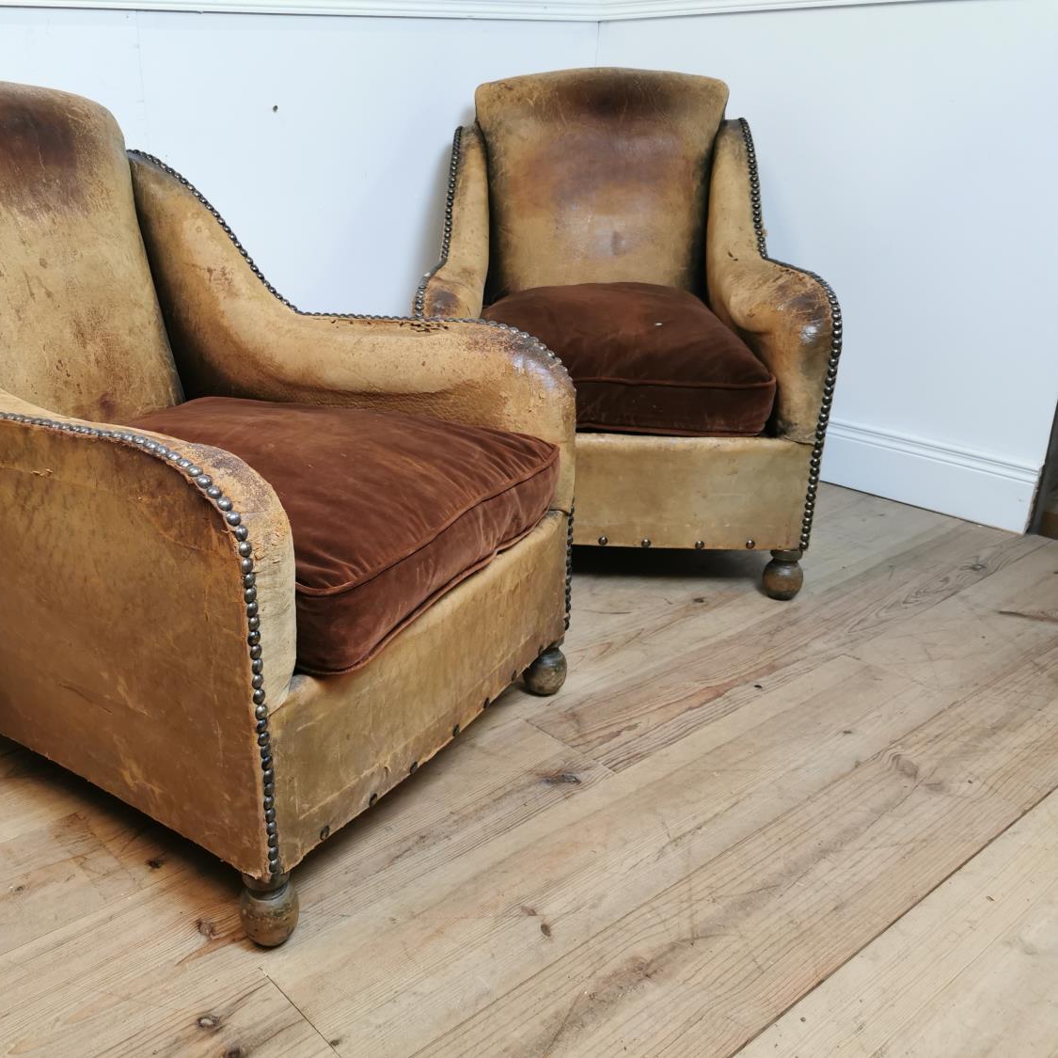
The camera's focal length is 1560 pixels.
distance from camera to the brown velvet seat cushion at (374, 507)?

1.59 m.

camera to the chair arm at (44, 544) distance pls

1.56 m.

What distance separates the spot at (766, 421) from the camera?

2.22 m.

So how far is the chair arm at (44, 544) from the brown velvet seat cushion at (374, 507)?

0.33 m.

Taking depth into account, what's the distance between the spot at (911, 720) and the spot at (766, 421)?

0.49 m.

